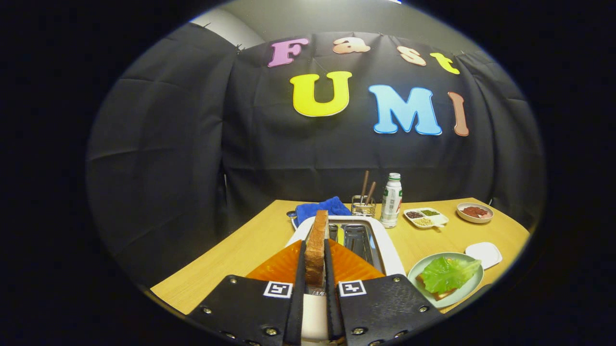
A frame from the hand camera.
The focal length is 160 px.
The estimated depth of point (281,92) from the camera is 27.0 inches.
From where the picture was taken, the toaster at (385,247) is about 5.9 inches away.
The photo places the blue cloth at (327,205) at a depth of 20.7 inches.
Relative to the camera, the plate at (421,265) sits at a depth of 8.9 inches.
Point (215,158) sits 30.9 inches from the camera.
